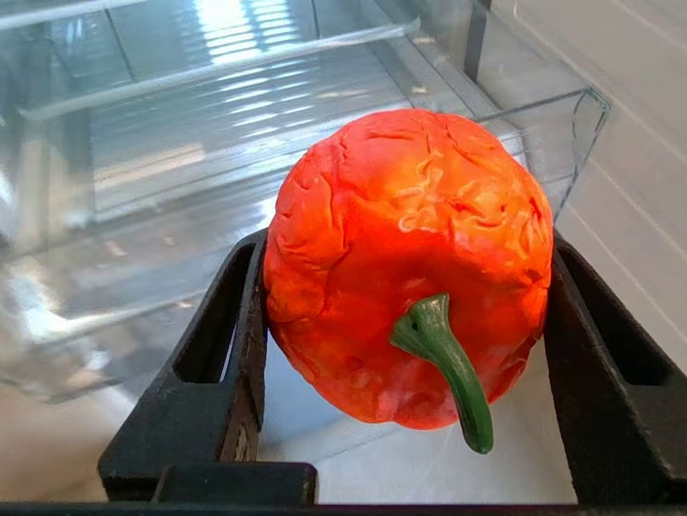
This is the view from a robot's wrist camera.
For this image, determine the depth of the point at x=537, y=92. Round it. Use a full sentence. In this image, the depth of the point at x=537, y=92 is roughly 43 cm.
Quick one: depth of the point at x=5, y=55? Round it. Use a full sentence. The point at x=5, y=55 has a depth from the camera of 46 cm.
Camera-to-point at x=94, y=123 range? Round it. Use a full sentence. The depth of the point at x=94, y=123 is 52 cm.
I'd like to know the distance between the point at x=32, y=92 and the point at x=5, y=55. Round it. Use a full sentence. Measured in 3D, the distance from the point at x=32, y=92 to the point at x=5, y=55 is 4 cm.
